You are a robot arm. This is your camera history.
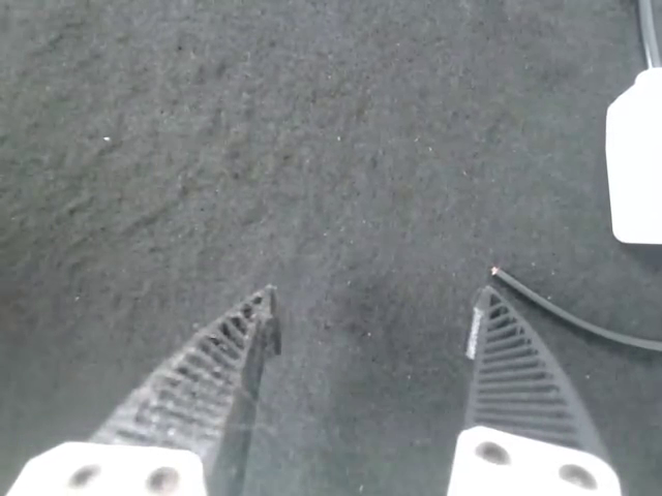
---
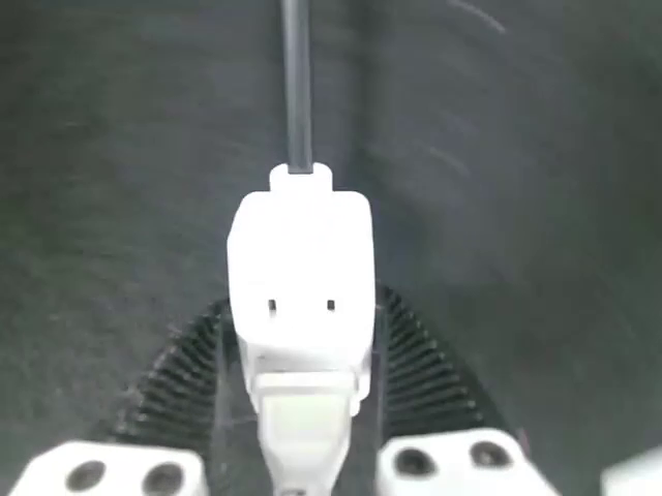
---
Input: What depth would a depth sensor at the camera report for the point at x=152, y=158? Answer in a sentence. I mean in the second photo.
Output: From the lens, the point at x=152, y=158 is about 11.4 cm away.
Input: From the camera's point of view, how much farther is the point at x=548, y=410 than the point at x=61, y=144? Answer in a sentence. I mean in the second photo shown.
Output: From the camera, the point at x=548, y=410 is more distant than the point at x=61, y=144 by 3.7 cm.
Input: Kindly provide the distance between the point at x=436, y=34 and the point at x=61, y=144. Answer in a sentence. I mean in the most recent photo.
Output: Between the point at x=436, y=34 and the point at x=61, y=144, the distance is 9.0 cm.
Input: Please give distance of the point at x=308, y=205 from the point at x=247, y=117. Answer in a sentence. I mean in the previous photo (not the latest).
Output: The 3D distance between the point at x=308, y=205 and the point at x=247, y=117 comes to 4.0 cm.
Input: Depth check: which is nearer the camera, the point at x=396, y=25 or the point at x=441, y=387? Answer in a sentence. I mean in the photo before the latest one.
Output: Of the point at x=396, y=25 and the point at x=441, y=387, the lower depth value goes to the point at x=441, y=387.
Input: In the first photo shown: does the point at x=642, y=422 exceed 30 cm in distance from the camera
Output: nope
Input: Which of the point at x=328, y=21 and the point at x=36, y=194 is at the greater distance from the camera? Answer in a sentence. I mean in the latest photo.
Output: Between the point at x=328, y=21 and the point at x=36, y=194, the one lying at greater depth is the point at x=36, y=194.
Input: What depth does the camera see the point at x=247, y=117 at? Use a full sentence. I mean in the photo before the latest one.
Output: The distance from the camera to the point at x=247, y=117 comes out to 16.9 cm.
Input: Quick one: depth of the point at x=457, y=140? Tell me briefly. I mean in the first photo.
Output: The point at x=457, y=140 is at a depth of 16.2 cm.
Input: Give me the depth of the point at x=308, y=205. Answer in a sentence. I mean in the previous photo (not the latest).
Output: From the lens, the point at x=308, y=205 is about 16.1 cm away.
